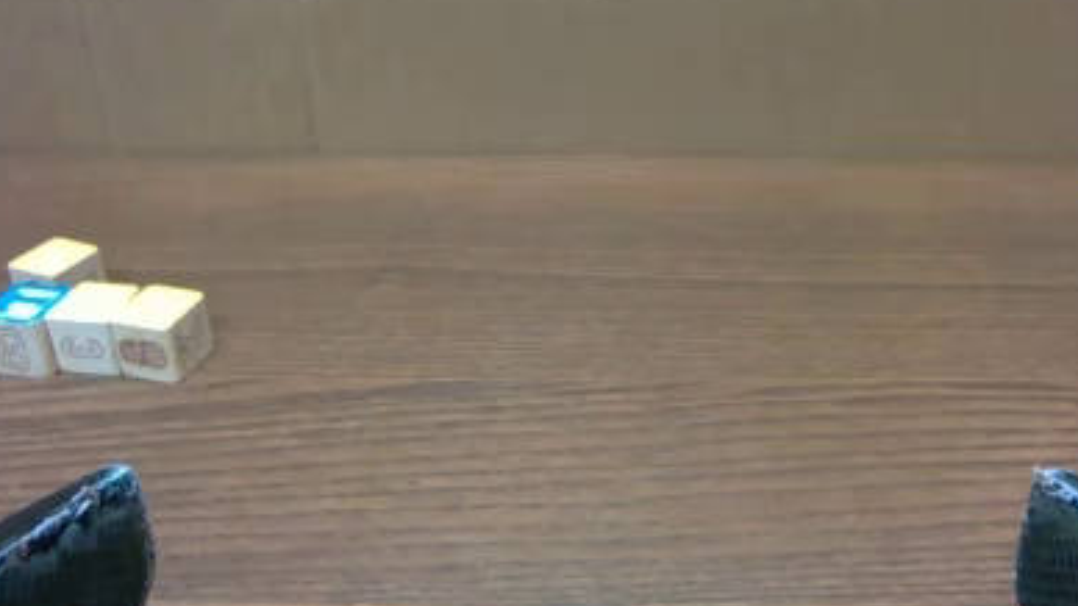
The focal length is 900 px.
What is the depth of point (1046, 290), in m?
0.483
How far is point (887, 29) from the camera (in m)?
0.609
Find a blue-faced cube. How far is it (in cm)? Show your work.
Position in the image: (15, 318)
Edge pixels: (14, 372), (24, 284)
Apparent size = sqrt((24 - 14)^2 + (372 - 284)^2) = 89 px
Real size: about 4.0 cm
Distance = focal length * real size / apparent size = 900 * 4.0 / 89 = 40.4 cm
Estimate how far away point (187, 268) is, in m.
0.497
